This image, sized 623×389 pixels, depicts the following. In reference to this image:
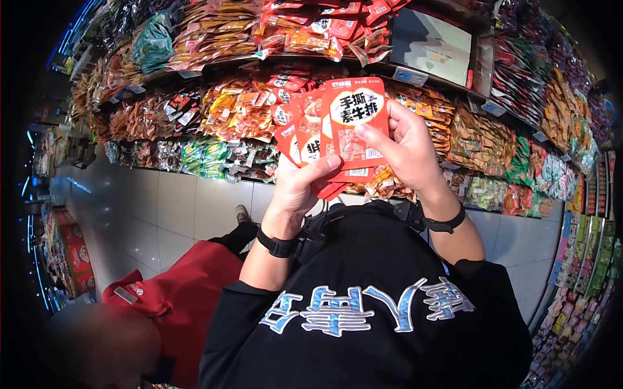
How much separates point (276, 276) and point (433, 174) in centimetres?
29.5

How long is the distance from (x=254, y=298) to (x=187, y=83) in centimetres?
76.5

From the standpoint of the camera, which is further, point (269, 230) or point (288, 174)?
point (269, 230)

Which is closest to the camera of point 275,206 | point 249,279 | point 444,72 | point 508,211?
point 275,206

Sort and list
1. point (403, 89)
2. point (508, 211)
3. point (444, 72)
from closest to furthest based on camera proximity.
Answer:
point (444, 72), point (403, 89), point (508, 211)

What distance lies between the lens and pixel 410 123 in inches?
8.00

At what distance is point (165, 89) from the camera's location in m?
0.567

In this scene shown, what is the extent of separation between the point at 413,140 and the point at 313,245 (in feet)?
0.699

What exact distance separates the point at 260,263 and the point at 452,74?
2.208 ft

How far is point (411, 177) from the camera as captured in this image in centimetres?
21.5

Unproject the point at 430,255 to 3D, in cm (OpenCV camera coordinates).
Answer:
(18.2, 10.6, 29.7)

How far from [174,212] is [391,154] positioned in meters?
2.057

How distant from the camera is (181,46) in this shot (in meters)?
0.323

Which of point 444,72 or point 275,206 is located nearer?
point 275,206

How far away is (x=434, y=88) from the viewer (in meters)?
0.521

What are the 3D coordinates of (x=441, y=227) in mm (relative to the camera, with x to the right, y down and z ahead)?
(177, 52, 262)

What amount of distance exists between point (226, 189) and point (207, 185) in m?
0.197

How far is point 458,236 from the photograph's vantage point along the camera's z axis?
260 mm

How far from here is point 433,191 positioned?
0.221 metres

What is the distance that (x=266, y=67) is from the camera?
51.6cm

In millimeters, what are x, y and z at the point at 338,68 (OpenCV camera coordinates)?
(42, -368, 505)

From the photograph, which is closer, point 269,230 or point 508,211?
point 269,230

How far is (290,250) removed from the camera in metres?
0.311
